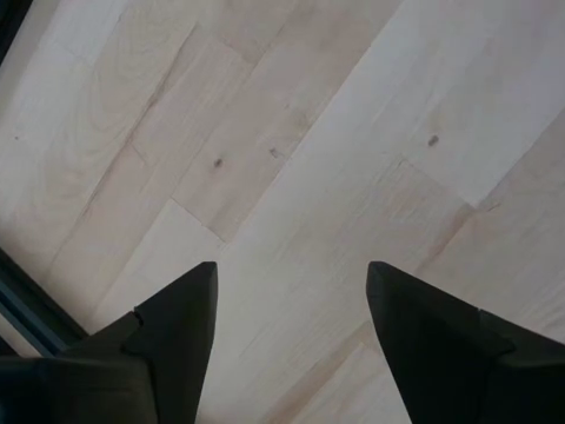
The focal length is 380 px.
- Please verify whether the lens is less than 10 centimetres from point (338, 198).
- no
